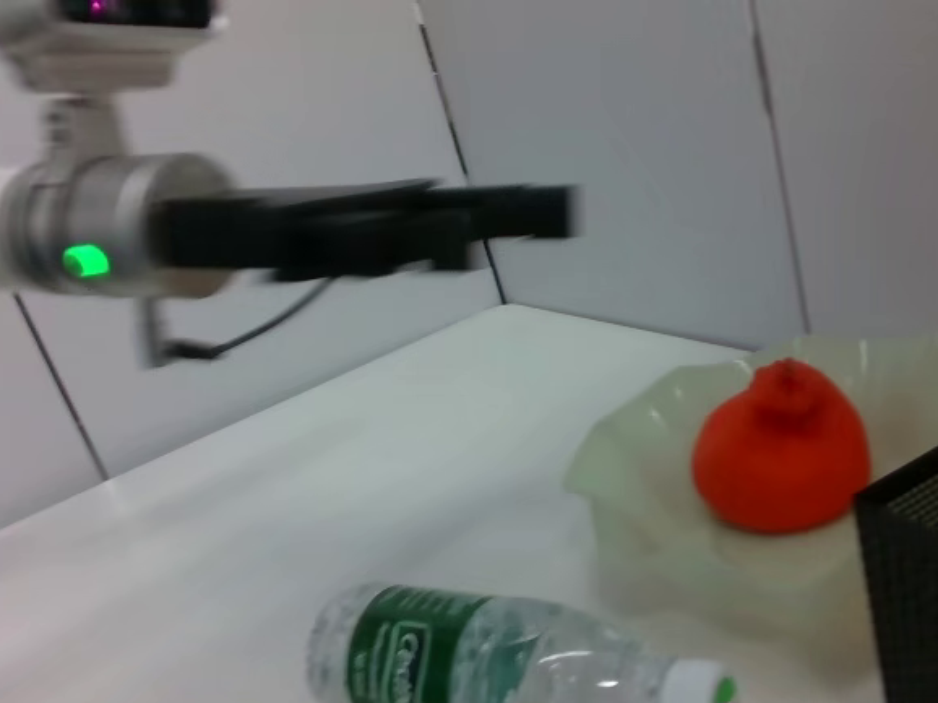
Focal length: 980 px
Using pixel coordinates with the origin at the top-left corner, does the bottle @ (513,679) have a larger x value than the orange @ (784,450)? No.
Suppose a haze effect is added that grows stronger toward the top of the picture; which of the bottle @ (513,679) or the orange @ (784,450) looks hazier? The orange.
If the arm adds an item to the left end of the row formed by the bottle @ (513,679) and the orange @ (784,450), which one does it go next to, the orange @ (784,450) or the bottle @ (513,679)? The bottle.
